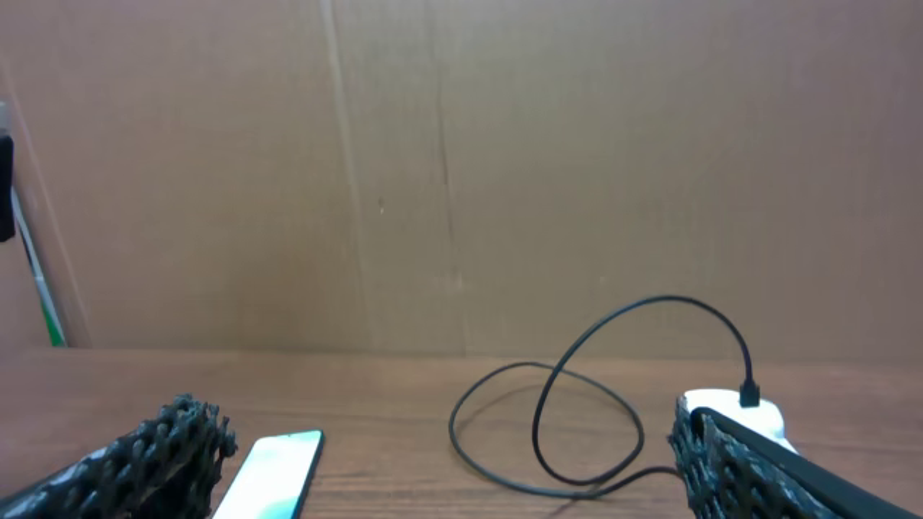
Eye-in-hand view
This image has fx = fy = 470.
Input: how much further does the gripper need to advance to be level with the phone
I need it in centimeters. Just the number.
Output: 22.2
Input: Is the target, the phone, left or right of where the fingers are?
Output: left
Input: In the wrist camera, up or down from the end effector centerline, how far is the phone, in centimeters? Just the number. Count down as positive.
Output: 29.8
